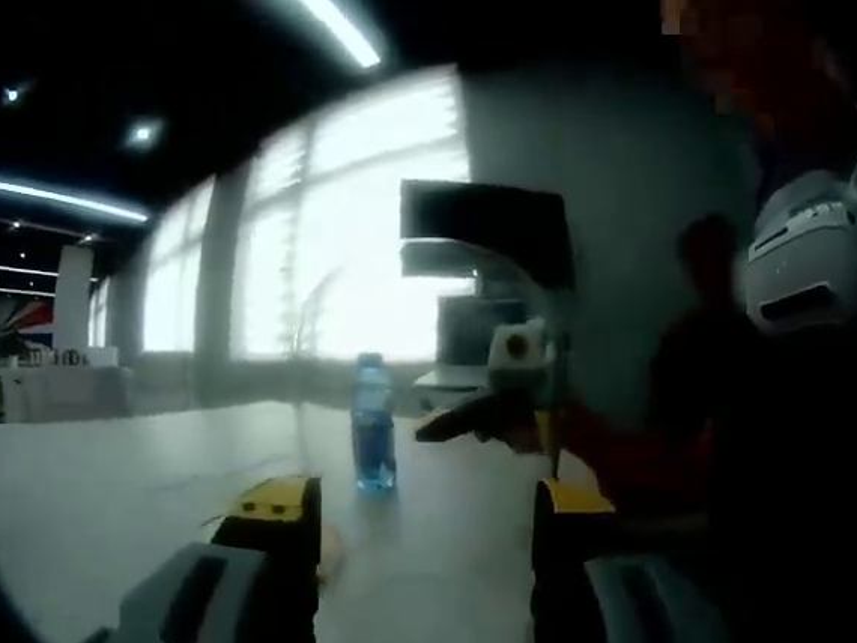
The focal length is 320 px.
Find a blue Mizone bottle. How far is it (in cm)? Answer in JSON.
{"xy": [373, 425], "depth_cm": 44.3}
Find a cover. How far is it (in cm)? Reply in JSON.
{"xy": [418, 598], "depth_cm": 21.0}
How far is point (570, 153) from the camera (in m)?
1.182
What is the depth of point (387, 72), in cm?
165.7
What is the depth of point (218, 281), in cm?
212.7
